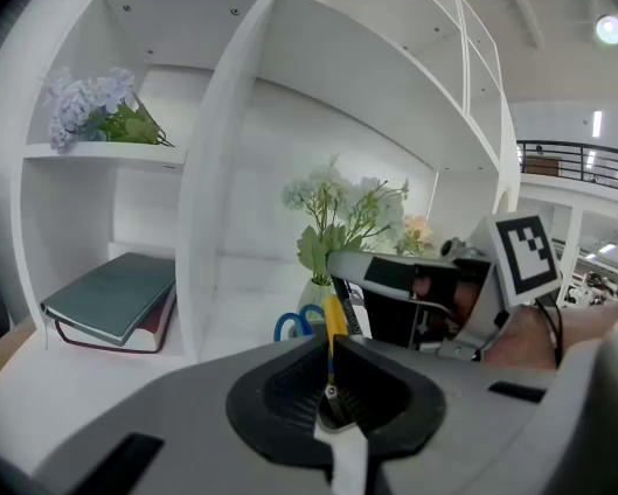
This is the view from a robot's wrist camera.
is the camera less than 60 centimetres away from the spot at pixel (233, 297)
yes
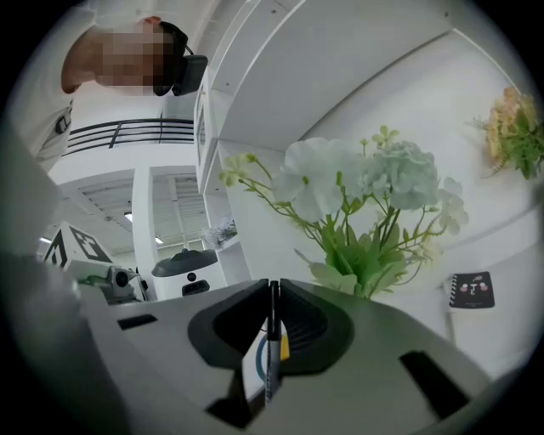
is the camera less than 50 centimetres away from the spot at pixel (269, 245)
yes
